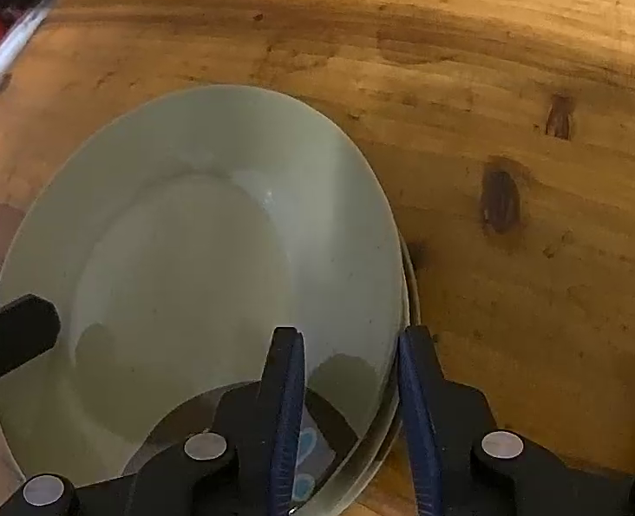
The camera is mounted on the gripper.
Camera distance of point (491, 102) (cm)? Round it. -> Maybe 18 centimetres.
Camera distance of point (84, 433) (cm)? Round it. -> Maybe 16 centimetres.
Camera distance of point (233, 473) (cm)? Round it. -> Maybe 8 centimetres.
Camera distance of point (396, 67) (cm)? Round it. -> Maybe 20 centimetres.
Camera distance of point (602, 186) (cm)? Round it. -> Maybe 16 centimetres.
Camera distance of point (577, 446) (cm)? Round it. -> Maybe 13 centimetres.
